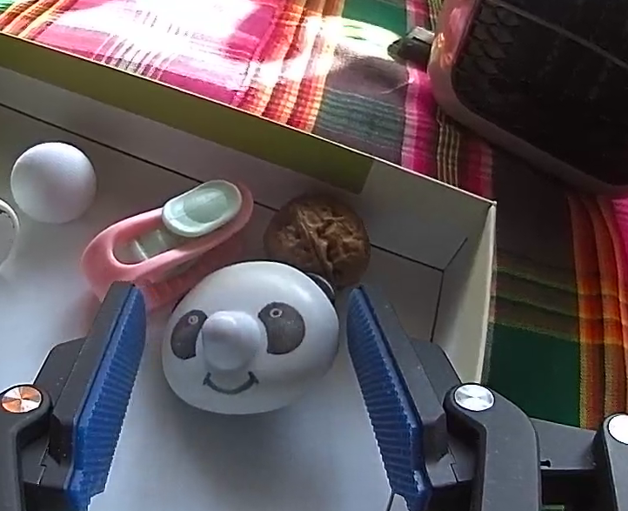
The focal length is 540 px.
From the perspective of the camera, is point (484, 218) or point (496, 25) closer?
point (484, 218)

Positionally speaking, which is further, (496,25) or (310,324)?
(496,25)

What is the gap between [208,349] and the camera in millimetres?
122

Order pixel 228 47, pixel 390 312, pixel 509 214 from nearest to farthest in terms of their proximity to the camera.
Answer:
pixel 390 312 < pixel 509 214 < pixel 228 47

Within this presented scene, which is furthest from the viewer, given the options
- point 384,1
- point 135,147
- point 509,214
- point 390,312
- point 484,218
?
point 384,1

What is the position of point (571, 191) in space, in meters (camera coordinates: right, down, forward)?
(0.113, -0.023, 0.215)

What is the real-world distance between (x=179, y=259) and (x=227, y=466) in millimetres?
54

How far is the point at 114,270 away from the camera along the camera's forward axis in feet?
0.42

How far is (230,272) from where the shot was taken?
135 mm

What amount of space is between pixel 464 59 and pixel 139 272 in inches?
5.64

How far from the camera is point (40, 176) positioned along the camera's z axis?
0.443ft

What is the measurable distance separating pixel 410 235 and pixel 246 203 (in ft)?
0.17

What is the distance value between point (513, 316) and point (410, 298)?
0.130 ft

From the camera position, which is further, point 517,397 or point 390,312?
point 517,397

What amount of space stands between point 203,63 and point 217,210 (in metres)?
0.10

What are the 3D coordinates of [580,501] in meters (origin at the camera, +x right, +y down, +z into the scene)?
(0.045, 0.043, 0.075)

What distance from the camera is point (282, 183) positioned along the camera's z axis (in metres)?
0.16

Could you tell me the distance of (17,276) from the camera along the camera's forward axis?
13.9 centimetres

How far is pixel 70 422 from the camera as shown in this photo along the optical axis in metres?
0.07

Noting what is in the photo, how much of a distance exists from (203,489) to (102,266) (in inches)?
2.43

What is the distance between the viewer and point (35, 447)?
0.07 meters

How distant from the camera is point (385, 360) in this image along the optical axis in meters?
0.10

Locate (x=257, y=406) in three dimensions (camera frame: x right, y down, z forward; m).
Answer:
(-0.012, 0.035, 0.121)
